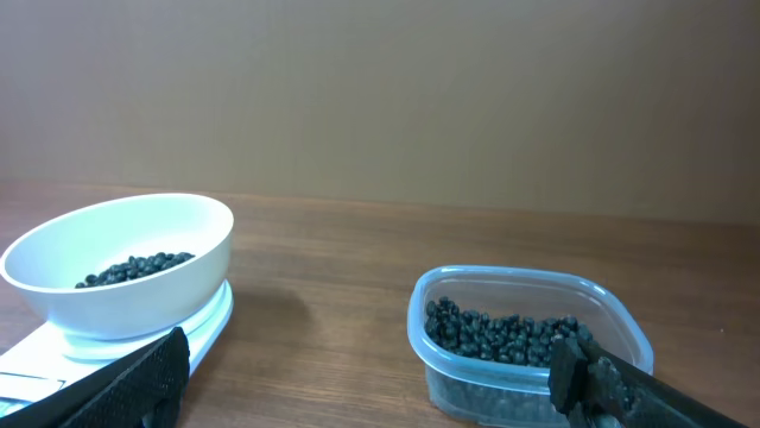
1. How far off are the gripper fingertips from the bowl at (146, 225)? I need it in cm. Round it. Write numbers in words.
Thirty-eight centimetres.
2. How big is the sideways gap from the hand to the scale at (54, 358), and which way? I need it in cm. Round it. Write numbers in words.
Twenty-five centimetres to the left.
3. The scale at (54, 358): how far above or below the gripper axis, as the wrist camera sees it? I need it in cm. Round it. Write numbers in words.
Sixteen centimetres down.
